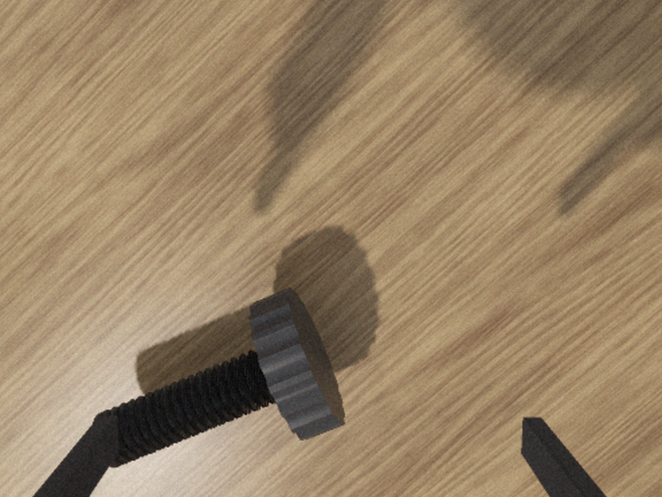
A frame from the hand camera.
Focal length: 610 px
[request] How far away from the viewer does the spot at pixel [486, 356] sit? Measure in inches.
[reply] 9.1 inches
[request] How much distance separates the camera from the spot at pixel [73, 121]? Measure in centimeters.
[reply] 21.4 centimeters
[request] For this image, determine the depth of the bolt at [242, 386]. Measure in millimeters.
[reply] 198 millimeters
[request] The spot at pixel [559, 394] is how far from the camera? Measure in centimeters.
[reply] 23.3 centimeters
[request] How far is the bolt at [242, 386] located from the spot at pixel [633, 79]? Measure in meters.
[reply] 0.168 meters
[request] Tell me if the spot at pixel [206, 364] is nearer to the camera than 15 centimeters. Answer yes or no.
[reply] no
